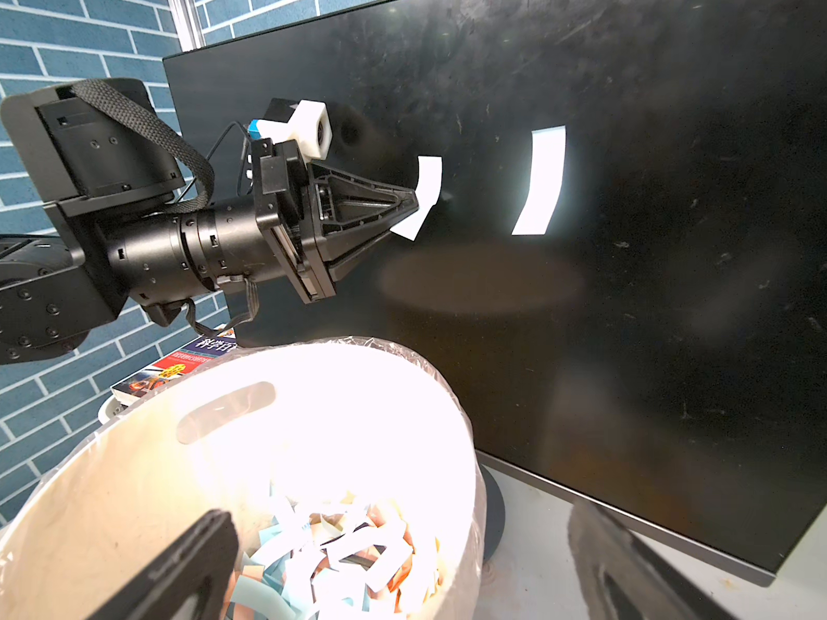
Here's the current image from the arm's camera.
how far the bin located at (224, 459) from gripper fingers
Answer in mm.
=> 295
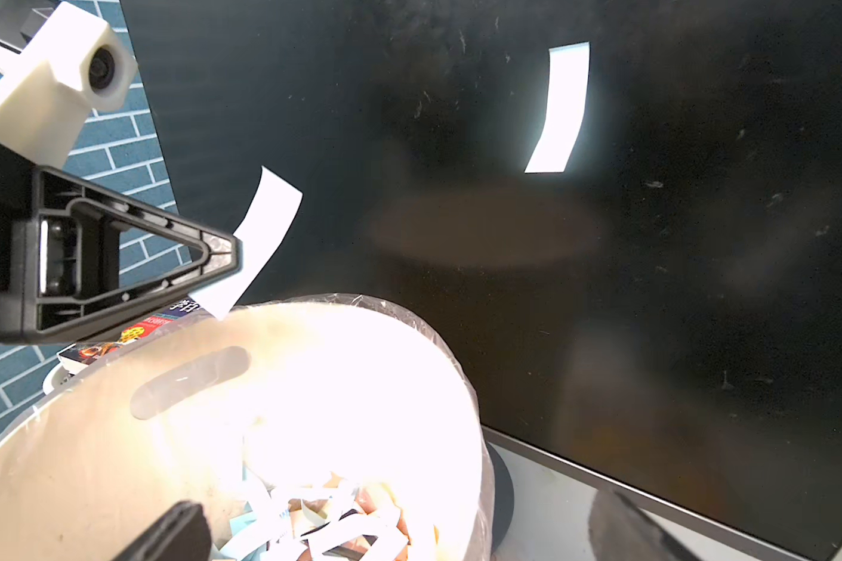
how far the pale blue sticky note located at (560, 111) from gripper fingers
Answer in mm.
=> 215
